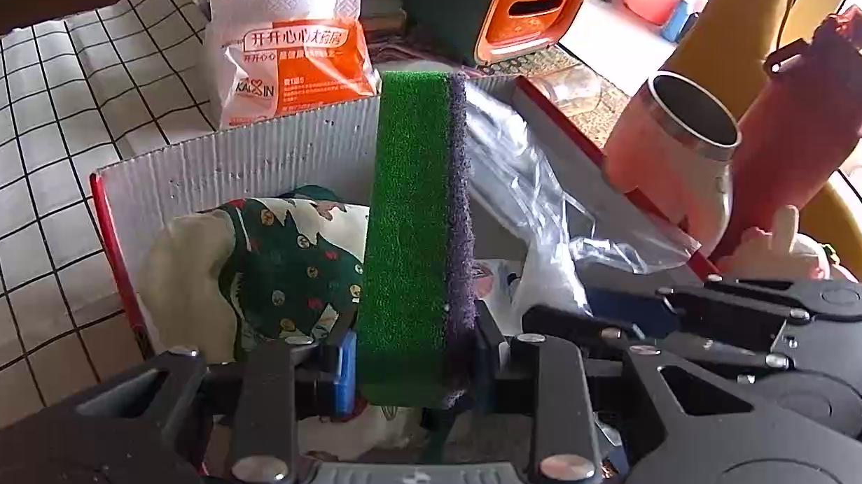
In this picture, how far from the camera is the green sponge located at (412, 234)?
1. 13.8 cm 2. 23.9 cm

1. 13.8 cm

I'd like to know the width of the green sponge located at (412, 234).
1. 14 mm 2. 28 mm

2. 28 mm

